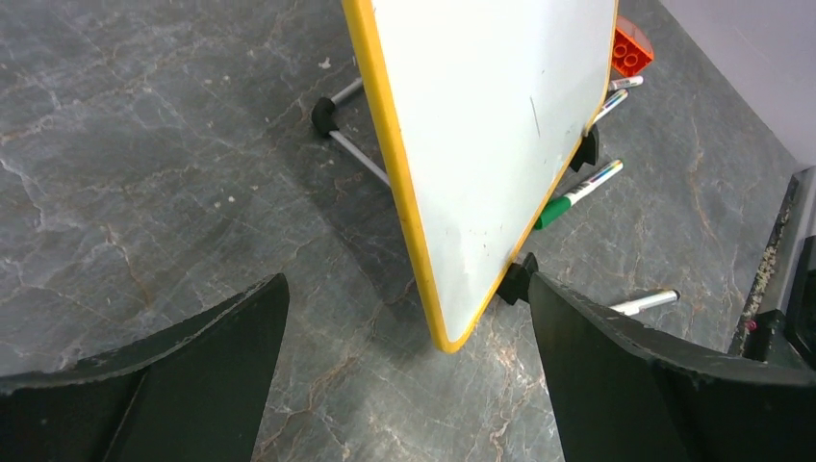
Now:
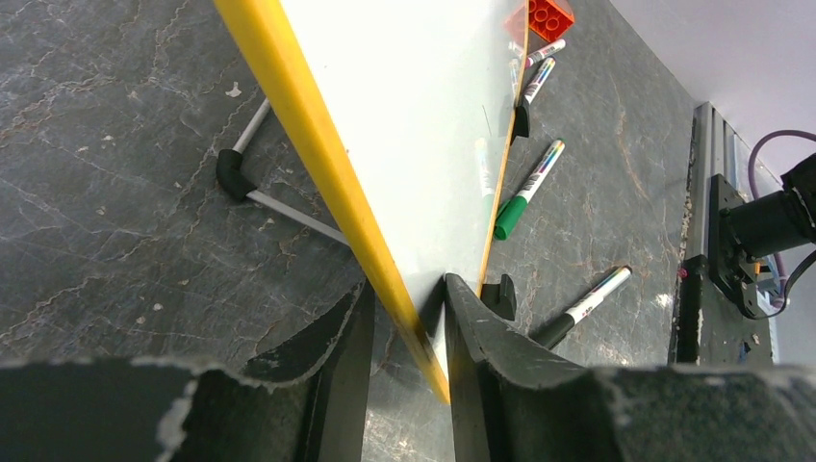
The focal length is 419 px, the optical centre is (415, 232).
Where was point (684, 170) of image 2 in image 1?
[769, 224]
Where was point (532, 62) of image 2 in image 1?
[607, 89]
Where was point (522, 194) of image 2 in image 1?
[567, 196]
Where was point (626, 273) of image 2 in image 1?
[672, 295]
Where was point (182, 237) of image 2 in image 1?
[261, 156]
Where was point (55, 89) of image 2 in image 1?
[200, 41]
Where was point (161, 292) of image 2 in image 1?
[236, 189]
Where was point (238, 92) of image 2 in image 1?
[328, 65]
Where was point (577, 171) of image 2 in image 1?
[635, 194]
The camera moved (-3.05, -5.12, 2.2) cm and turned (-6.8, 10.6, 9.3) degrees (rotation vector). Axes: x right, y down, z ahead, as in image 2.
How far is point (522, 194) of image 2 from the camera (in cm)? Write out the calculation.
Match in image 1: (567, 196)
Lens distortion: small
With the camera's turn undone = (567, 196) rotated by (6.8, -10.6, -9.3) degrees = (475, 131)
Disparity in y = 131 − 194 = -63 px
Pixels from centre = 131 − 232 = -101 px
Depth = (focal length × move down − pixels from centre × move ahead) ÷ disparity = (419 × (-5.12) − (-101) × 2.2) ÷ (-63) = (-2145.28 − (-222.2)) ÷ (-63) = -1923.08 ÷ (-63) = 30.5 cm
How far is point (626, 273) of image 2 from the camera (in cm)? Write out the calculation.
Match in image 1: (672, 295)
Lens distortion: small
With the camera's turn undone = (672, 295) rotated by (6.8, -10.6, -9.3) degrees = (577, 209)
Disparity in y = 209 − 273 = -64 px
Pixels from centre = 209 − 232 = -23 px
Depth = (focal length × move down − pixels from centre × move ahead) ÷ disparity = (419 × (-5.12) − (-23) × 2.2) ÷ (-64) = (-2145.28 − (-50.6)) ÷ (-64) = -2094.68 ÷ (-64) = 32.7 cm
